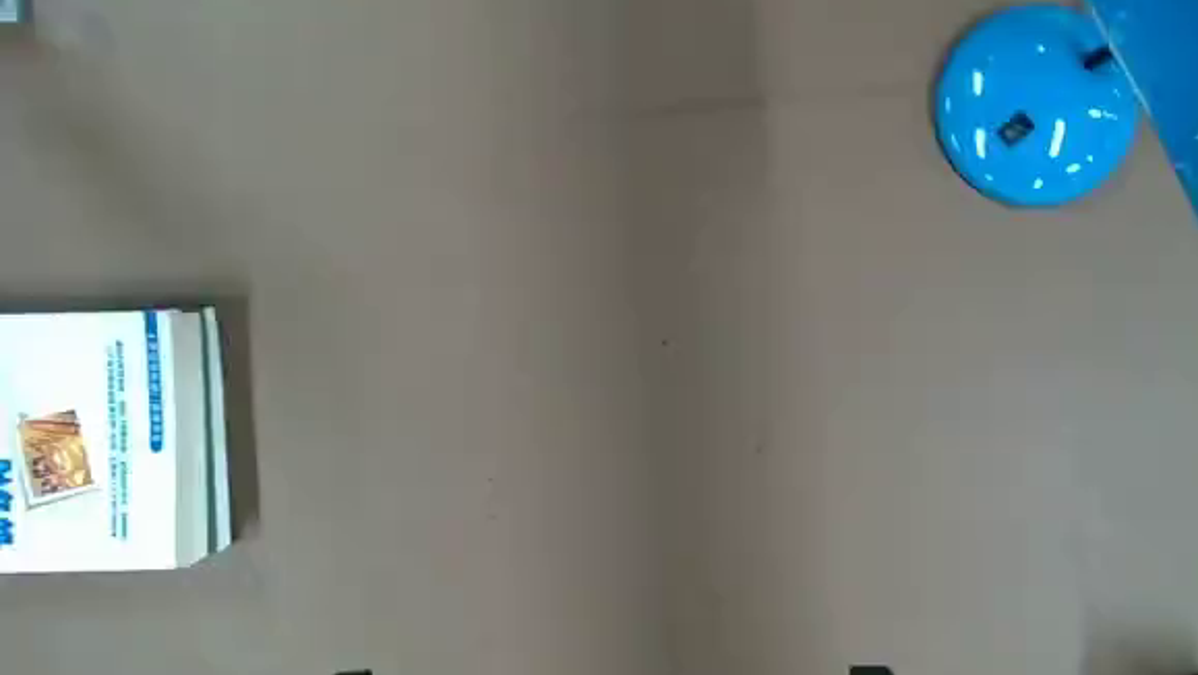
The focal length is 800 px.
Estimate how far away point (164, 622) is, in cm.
57.1
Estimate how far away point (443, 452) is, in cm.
56.9
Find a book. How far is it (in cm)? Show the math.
Location: (112, 396)
Endpoints: (108, 313), (117, 569)
Size in the image = √((117 − 108)² + (569 − 313)²) = 256 px
Physical size ≈ 16.5 cm
Depth = focal length × physical size / size in the image = 800 × 16.5 / 256 = 51.6 cm
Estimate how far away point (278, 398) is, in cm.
56.7
